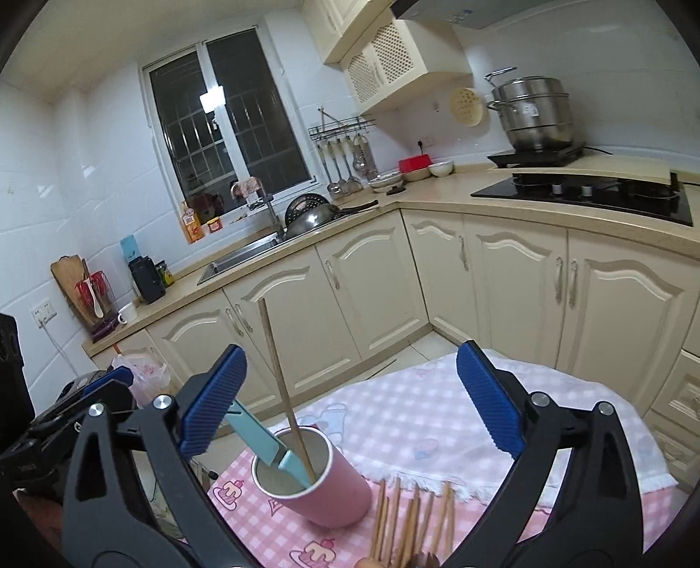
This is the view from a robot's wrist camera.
In this photo, of the spot at pixel (486, 228) and the spot at pixel (323, 403), the more distant one is the spot at pixel (486, 228).
In this photo, of the spot at pixel (260, 343) and the spot at pixel (447, 158), the more distant one is the spot at pixel (447, 158).
In this photo, of the spot at pixel (404, 399) and the spot at pixel (140, 147), the more distant one is the spot at pixel (140, 147).
The spot at pixel (236, 416) lies at a distance from the spot at pixel (486, 228) of about 83.6 centimetres.
From where the picture was taken, the spot at pixel (236, 416) is about 20.6 centimetres away.
